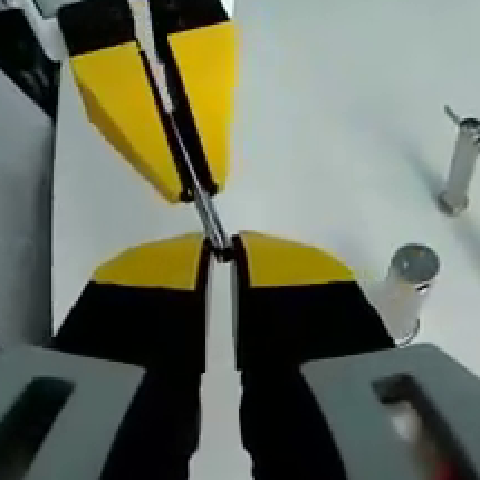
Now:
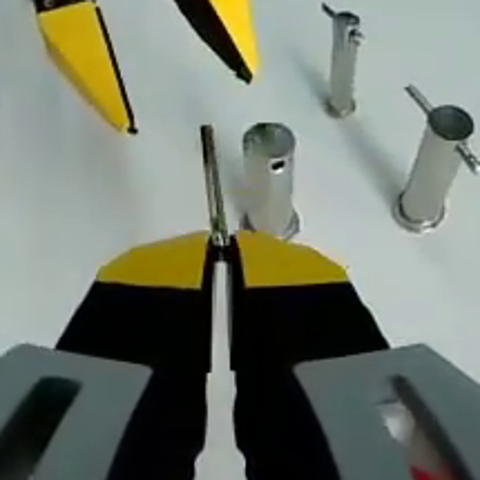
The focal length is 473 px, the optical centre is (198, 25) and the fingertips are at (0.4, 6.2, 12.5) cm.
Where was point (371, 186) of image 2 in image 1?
out of view
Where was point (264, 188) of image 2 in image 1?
[404, 304]
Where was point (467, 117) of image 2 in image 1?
out of view
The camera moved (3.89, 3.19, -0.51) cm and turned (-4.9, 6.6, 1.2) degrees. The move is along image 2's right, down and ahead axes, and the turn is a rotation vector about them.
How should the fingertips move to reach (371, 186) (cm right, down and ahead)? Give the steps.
Match in image 1: out of view, so can't triangulate
Estimated depth: about 21.4 cm
Right of the camera: about 8.6 cm
Down from the camera: about 8.0 cm
Offset = (right, down, depth) - fingertips = (8.6, 8.0, 21.4) - (0.4, 6.2, 12.5) = (8.2, 1.8, 8.9) cm
Would closing now pinch that exact spot? no
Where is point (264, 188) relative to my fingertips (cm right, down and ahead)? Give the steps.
Match in image 1: (404, 304)
Lens distortion: too large to triangulate
Estimated depth: about 17.3 cm
Right of the camera: about 2.5 cm
Down from the camera: about 6.3 cm
Offset = (right, down, depth) - fingertips = (2.5, 6.3, 17.3) - (0.4, 6.2, 12.5) = (2.1, 0.1, 4.8) cm
Would closing now pinch that exact spot? no
